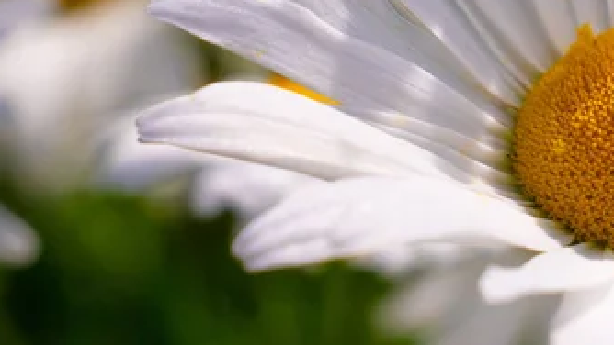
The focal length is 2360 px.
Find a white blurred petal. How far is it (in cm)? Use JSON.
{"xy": [385, 221], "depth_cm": 10.1}
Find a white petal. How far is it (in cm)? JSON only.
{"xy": [318, 54], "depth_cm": 11.3}
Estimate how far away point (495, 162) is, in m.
0.12
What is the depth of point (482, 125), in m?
0.12
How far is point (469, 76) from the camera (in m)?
0.12
